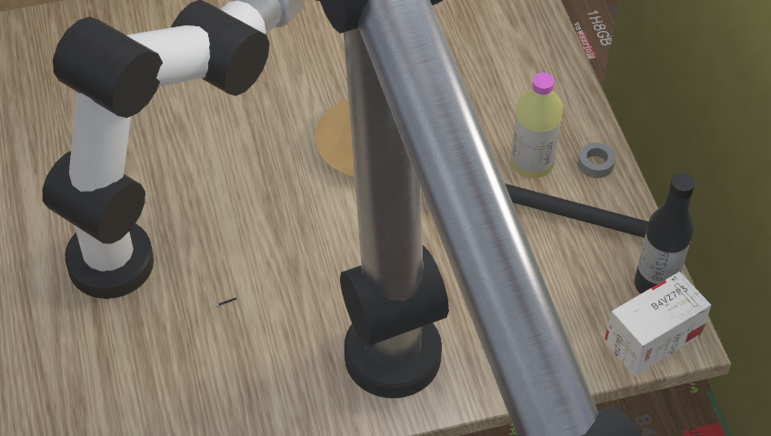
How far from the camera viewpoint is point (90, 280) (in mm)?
2000

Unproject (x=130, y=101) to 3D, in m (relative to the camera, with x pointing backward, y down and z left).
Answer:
(-1.798, -0.145, 0.317)

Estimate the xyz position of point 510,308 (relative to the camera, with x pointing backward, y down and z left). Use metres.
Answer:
(-1.314, 0.082, -0.114)

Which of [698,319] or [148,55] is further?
[698,319]

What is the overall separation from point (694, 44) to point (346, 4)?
1.166 meters

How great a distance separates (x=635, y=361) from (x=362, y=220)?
0.462 meters

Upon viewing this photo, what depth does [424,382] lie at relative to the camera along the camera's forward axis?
6.310 feet

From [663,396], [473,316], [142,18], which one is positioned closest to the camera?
[473,316]

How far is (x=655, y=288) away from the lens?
6.386 ft

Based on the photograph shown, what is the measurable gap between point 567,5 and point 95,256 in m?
1.627

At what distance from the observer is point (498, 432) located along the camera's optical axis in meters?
2.631

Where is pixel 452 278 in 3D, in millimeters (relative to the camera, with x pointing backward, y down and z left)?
(-2048, 86, -95)

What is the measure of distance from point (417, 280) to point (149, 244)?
0.449 m

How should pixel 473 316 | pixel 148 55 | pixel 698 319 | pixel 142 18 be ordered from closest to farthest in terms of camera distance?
pixel 473 316 < pixel 148 55 < pixel 698 319 < pixel 142 18

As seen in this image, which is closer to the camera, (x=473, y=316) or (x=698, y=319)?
(x=473, y=316)

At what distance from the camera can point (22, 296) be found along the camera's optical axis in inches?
79.74

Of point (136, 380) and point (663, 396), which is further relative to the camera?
point (663, 396)

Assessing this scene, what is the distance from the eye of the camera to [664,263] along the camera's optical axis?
1.957 metres

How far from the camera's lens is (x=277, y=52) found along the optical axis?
90.91 inches

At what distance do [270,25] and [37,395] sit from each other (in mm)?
587

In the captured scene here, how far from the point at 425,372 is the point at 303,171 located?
0.411 metres

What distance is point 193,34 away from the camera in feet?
6.077

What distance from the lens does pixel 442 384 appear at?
1.944m
